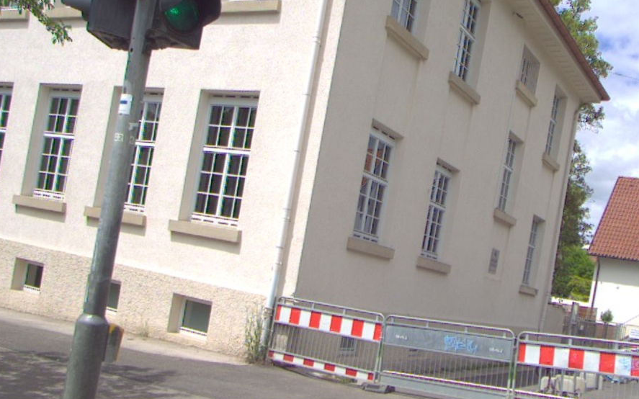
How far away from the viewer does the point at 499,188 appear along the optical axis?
18.9 metres

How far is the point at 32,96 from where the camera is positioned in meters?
16.6

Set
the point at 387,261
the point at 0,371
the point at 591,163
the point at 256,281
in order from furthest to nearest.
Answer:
the point at 591,163 > the point at 387,261 > the point at 256,281 > the point at 0,371

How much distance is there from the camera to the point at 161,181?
46.0 ft

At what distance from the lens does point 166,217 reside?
542 inches

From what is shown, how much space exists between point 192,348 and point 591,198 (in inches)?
1017

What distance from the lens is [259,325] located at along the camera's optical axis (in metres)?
12.0

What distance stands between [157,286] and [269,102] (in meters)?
3.93

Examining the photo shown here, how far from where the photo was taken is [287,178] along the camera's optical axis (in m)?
12.4

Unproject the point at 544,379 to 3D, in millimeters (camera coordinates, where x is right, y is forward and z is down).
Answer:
(5116, 15542, 3930)

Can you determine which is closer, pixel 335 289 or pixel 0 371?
pixel 0 371

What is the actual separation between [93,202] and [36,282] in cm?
293

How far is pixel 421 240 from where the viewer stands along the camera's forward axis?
1539cm

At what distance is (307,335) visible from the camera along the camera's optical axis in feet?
39.3

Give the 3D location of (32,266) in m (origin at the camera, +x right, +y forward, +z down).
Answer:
(-6.34, 16.35, 1.48)

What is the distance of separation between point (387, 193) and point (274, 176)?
2.94m

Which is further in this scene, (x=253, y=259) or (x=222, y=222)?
(x=222, y=222)

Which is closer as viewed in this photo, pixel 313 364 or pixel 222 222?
pixel 313 364

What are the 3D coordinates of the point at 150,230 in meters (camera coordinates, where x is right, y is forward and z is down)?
(-3.22, 13.98, 0.60)

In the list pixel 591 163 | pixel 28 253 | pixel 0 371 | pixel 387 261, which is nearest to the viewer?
pixel 0 371

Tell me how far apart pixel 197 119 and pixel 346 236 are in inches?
140

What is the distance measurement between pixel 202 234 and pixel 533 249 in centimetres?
1320

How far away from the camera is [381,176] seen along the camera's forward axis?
14.2 m
